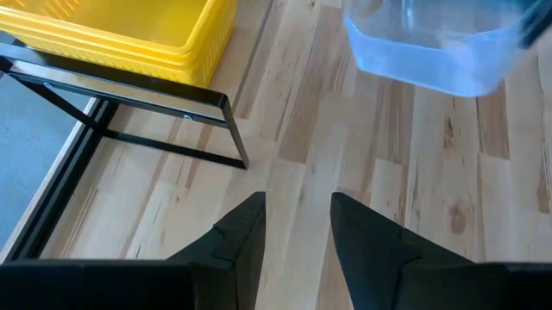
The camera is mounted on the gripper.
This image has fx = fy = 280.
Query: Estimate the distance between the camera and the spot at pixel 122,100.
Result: 24.1 cm
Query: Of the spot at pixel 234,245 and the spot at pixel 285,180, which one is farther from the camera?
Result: the spot at pixel 285,180
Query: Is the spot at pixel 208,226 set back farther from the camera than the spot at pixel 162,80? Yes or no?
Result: yes
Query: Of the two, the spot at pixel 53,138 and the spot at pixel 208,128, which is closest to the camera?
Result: the spot at pixel 208,128
